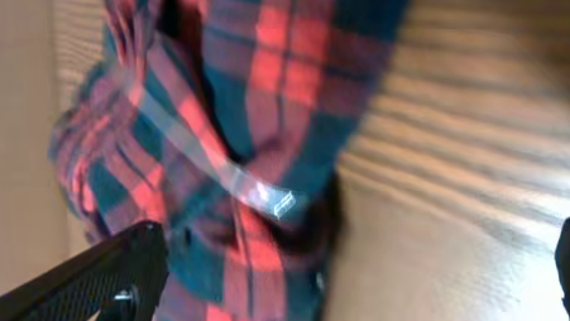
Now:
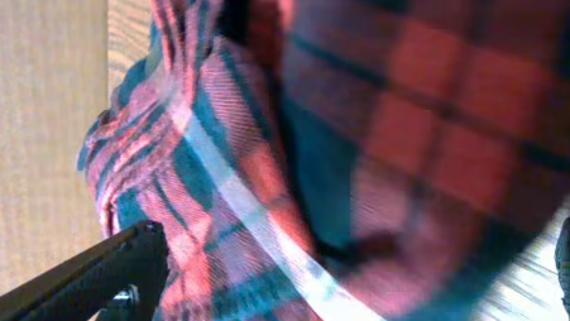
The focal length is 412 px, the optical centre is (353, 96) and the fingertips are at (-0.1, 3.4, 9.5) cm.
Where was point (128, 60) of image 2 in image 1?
[78, 73]
